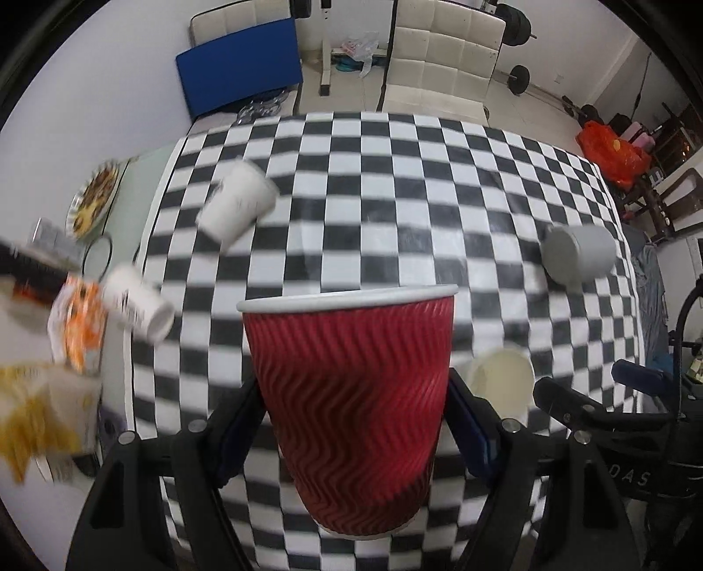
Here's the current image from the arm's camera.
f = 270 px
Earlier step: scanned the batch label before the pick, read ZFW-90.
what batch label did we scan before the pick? ZFW-90
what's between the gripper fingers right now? a red ripple-textured cup
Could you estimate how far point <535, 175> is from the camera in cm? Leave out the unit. 38.6
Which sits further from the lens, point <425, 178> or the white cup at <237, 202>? point <425, 178>
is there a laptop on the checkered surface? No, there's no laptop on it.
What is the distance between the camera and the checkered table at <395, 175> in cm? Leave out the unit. 37.3
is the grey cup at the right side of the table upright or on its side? on its side
